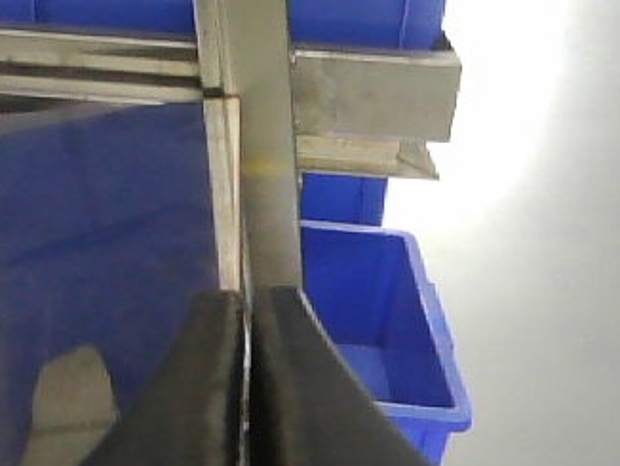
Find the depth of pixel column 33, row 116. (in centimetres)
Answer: 65.1 cm
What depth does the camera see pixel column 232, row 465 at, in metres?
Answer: 0.095 m
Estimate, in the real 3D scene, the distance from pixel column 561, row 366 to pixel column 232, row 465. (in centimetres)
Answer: 197.8 cm
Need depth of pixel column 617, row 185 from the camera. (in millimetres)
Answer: 2598 mm
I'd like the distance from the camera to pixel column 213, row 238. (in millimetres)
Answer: 500 mm
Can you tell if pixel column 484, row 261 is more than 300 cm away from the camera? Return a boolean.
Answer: false
